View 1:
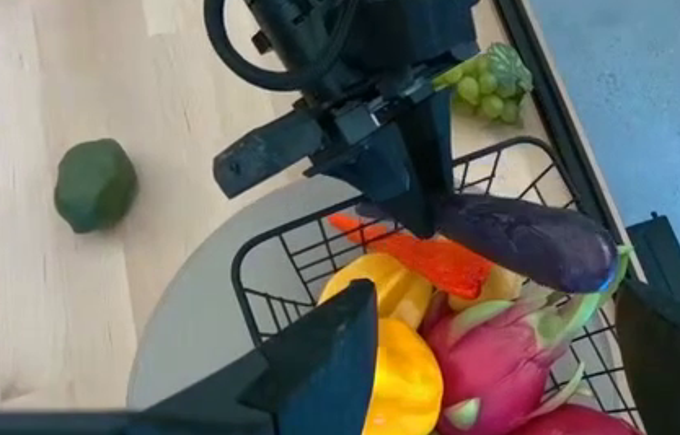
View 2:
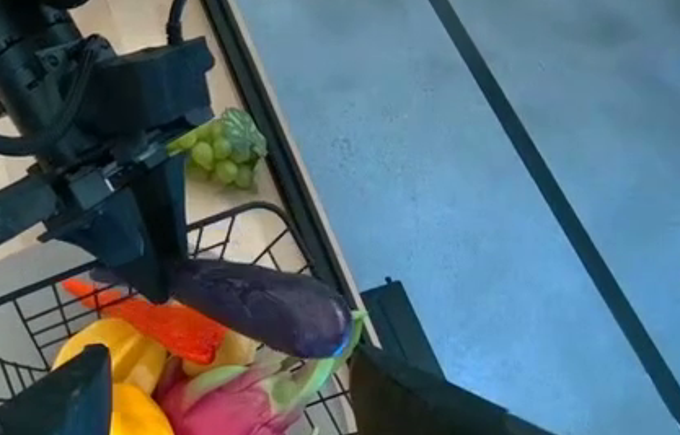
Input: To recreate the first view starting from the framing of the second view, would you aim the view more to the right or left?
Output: left
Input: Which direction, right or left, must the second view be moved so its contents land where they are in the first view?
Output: right
